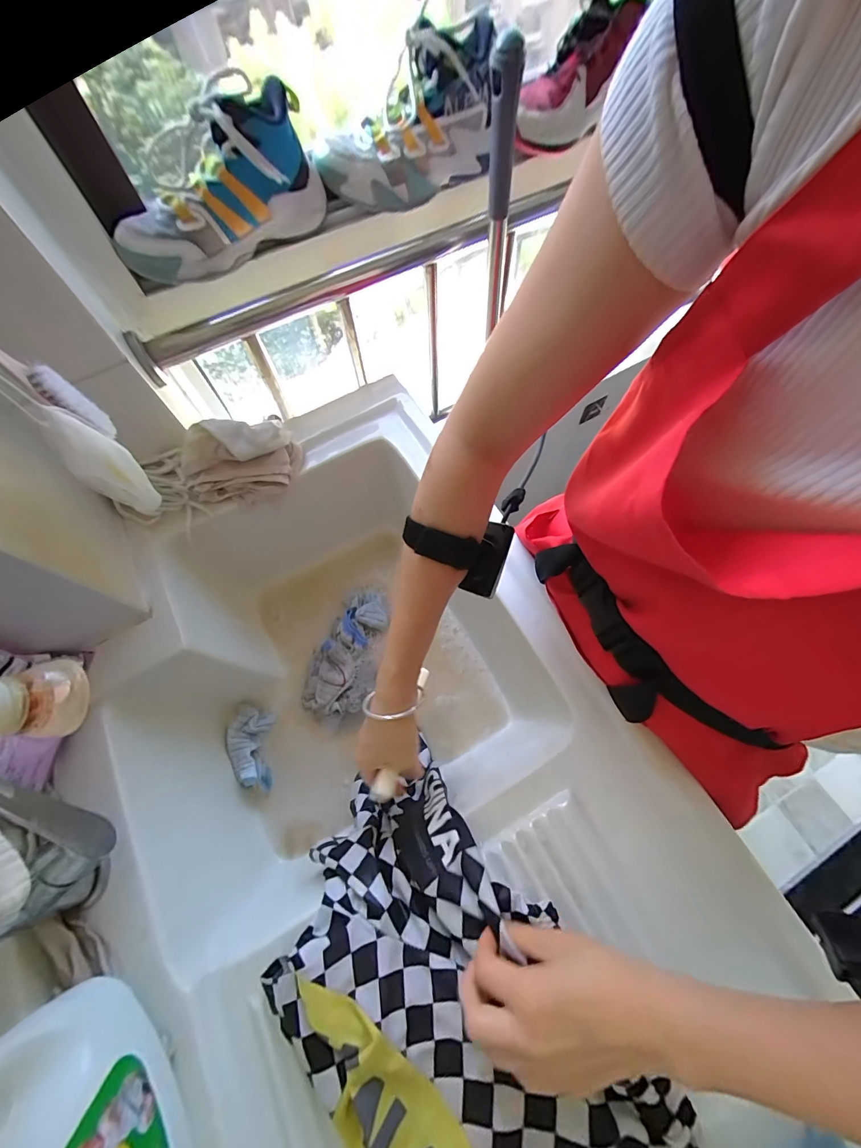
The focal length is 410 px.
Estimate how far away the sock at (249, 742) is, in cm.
55.7
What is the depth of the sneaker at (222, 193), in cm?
42.2
